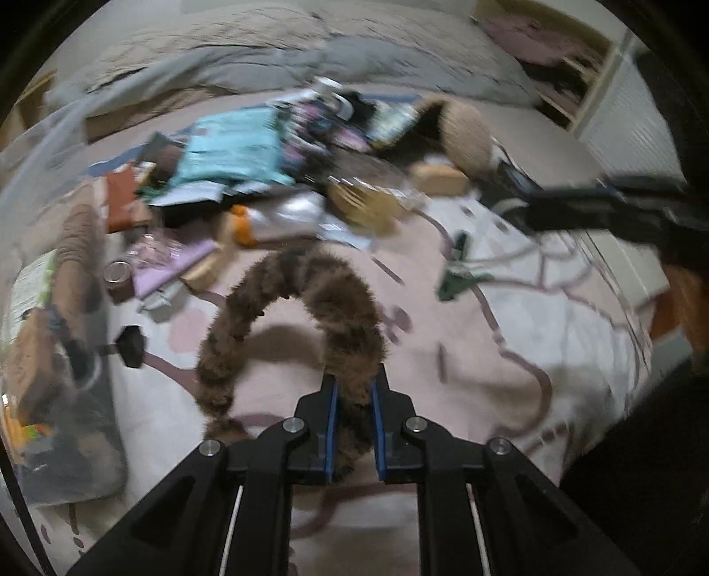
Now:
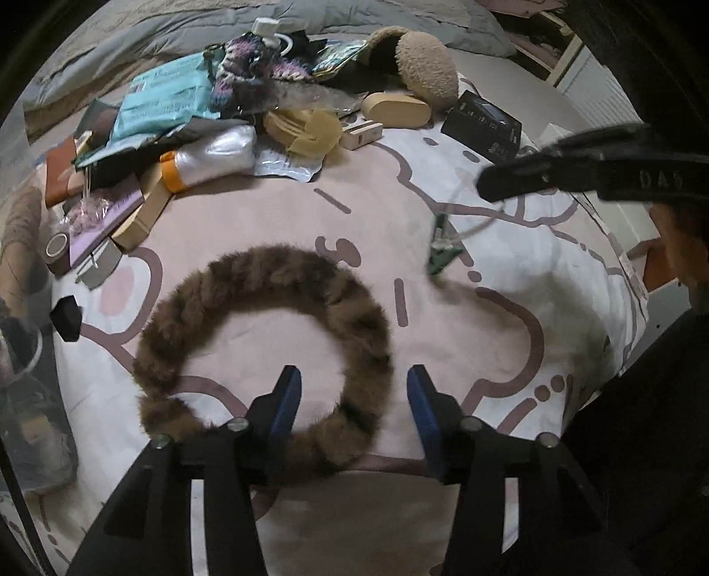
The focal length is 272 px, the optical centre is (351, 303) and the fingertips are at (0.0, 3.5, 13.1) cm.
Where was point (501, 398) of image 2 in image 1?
[513, 439]
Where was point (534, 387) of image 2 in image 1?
[541, 430]
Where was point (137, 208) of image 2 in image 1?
[208, 255]
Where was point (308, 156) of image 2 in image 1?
[365, 226]
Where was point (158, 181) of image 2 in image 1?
[229, 233]
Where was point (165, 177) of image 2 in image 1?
[238, 230]
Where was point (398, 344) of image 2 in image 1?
[438, 396]
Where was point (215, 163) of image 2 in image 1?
[286, 226]
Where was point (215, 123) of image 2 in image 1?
[287, 188]
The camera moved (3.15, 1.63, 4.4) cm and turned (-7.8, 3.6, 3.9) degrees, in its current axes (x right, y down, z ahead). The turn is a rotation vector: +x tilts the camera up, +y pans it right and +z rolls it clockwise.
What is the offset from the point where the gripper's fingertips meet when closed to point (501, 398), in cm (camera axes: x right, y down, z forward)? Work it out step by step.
Match in image 1: (513, 439)
Lens distortion: too large to triangulate
Depth ≈ 15.8 cm
Right of the camera ≈ 10.3 cm
Down from the camera ≈ 6.5 cm
Offset = (right, down, depth) − fingertips = (10.3, 6.5, 15.8) − (0.0, 3.5, 13.1) = (10.3, 3.0, 2.7) cm
Is that point where the fingertips would close? no
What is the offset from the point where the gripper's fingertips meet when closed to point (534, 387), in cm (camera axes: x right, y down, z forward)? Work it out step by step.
Match in image 1: (541, 430)
Lens distortion: too large to triangulate
Depth ≈ 16.1 cm
Right of the camera ≈ 13.5 cm
Down from the camera ≈ 6.3 cm
Offset = (right, down, depth) − fingertips = (13.5, 6.3, 16.1) − (0.0, 3.5, 13.1) = (13.5, 2.8, 3.0) cm
Is that point where the fingertips would close? no
